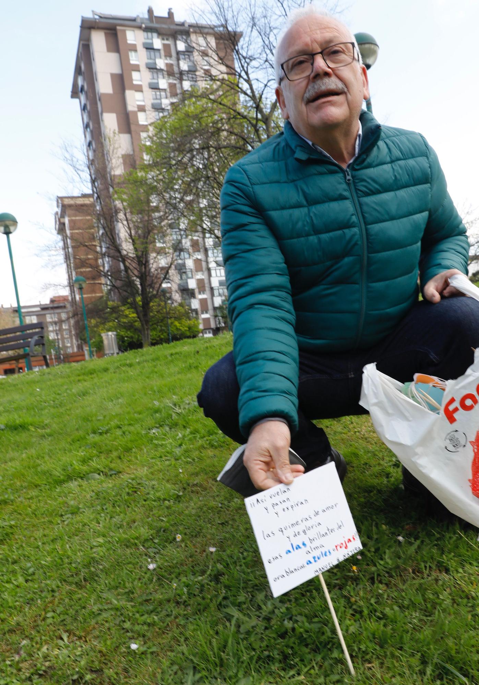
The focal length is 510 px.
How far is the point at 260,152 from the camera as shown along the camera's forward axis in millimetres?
2084

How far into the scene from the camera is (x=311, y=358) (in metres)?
2.04

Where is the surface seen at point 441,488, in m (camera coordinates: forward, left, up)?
(1.62, -0.64, -0.46)

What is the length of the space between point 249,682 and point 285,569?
0.34 m

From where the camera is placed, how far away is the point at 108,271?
26516 mm

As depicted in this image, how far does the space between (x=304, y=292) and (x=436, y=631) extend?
3.94 ft

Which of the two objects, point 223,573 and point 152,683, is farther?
point 223,573

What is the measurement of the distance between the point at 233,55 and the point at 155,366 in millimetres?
13538

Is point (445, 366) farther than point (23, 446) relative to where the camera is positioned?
No

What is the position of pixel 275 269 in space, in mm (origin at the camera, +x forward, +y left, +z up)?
(1854, -133, 268)

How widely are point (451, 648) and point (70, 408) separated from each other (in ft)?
15.2

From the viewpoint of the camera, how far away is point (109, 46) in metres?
50.8

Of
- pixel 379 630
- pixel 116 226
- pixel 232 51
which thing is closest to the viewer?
pixel 379 630

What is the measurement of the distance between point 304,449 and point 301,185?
1.04m

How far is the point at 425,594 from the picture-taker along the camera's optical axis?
61.8 inches

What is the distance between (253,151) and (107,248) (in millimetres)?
23247

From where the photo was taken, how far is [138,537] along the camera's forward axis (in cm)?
229

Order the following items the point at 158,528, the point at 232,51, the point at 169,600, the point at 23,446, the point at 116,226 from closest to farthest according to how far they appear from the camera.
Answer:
the point at 169,600 < the point at 158,528 < the point at 23,446 < the point at 232,51 < the point at 116,226

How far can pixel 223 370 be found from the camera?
197cm

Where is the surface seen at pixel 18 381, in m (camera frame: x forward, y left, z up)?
(8.62, 3.76, -0.65)

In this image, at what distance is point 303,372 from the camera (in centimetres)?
202

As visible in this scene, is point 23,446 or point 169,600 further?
point 23,446

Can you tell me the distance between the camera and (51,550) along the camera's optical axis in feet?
7.52
